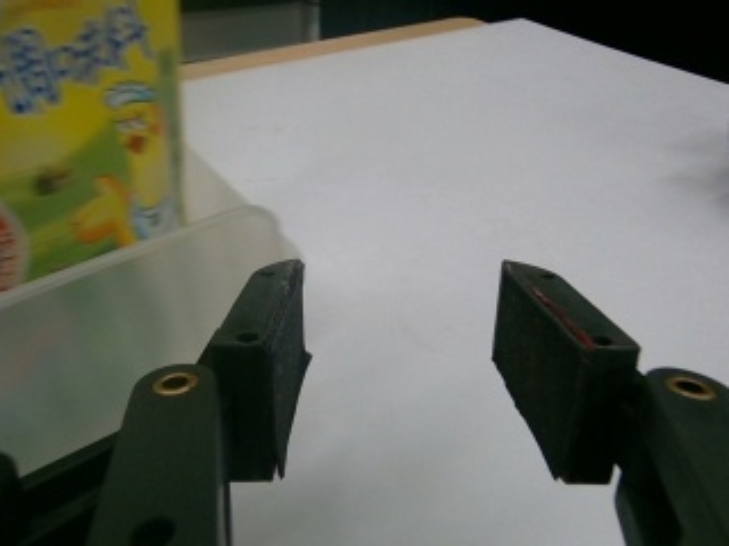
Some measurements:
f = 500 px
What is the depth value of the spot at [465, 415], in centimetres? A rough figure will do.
19 centimetres

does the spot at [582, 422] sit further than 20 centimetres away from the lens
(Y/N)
N

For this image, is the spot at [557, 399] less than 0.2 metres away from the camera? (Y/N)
Y

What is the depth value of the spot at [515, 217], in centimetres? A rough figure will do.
30 centimetres

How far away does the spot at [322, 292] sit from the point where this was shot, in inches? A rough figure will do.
9 inches

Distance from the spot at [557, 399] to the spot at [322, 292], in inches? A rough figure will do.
7 inches

